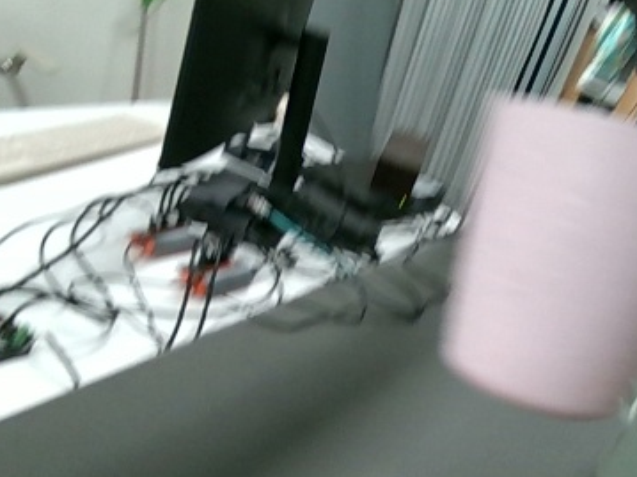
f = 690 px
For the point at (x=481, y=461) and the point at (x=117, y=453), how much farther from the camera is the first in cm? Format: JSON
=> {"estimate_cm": 11}
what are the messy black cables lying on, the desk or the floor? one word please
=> desk
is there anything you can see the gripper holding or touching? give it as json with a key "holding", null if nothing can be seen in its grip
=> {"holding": null}
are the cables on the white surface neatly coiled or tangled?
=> tangled and messy
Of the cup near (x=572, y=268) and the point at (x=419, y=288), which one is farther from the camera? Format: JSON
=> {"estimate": "point at (x=419, y=288)"}
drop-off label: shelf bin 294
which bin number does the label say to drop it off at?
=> it should go to shelf bin 294.
